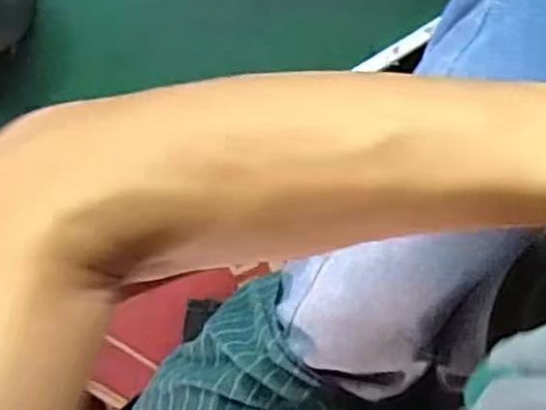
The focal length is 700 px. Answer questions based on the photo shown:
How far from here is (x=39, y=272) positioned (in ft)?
0.665

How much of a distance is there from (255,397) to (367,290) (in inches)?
4.18

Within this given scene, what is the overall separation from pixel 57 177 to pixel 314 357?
0.218m

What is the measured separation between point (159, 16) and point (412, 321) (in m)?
0.264

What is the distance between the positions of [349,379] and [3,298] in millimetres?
230

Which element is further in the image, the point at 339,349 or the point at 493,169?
the point at 339,349

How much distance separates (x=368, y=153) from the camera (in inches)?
8.22

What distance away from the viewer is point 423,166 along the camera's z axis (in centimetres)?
21.0

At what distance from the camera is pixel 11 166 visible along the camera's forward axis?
0.761ft

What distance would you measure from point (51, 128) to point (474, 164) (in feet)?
0.459

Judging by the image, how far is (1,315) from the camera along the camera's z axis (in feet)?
0.644

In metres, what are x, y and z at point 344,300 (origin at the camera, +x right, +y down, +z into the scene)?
(0.039, 0.049, 0.378)

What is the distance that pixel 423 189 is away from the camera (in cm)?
21.2

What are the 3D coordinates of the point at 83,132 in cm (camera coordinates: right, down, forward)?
(-6.1, -2.4, 23.6)

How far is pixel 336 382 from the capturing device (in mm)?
394

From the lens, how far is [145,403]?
1.625 ft

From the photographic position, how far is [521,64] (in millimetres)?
295

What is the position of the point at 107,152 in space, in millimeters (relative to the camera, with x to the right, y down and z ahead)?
(-51, -17, 225)

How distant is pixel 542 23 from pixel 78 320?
8.48 inches
